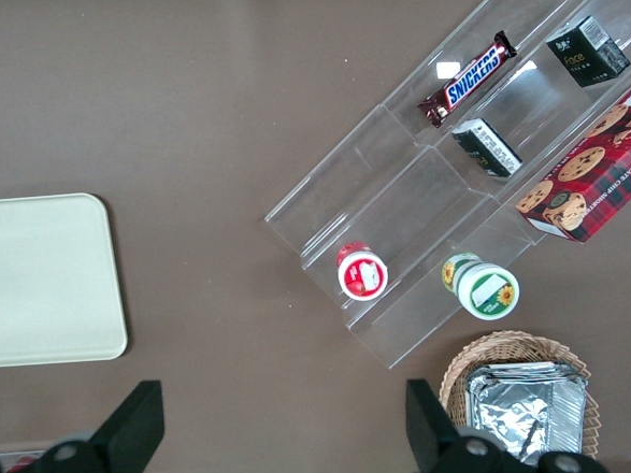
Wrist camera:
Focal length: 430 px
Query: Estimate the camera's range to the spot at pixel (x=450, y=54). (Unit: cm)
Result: Estimated at 56.9 cm.
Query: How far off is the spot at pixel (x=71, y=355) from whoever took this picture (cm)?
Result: 66.3 cm.
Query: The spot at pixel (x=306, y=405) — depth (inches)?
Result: Roughly 26.2 in from the viewpoint.
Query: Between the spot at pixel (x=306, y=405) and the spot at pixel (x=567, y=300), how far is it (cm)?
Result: About 41.9 cm.
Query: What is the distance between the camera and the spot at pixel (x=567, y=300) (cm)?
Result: It's roughly 62.8 cm from the lens.
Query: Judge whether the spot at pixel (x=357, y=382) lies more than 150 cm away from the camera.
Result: No
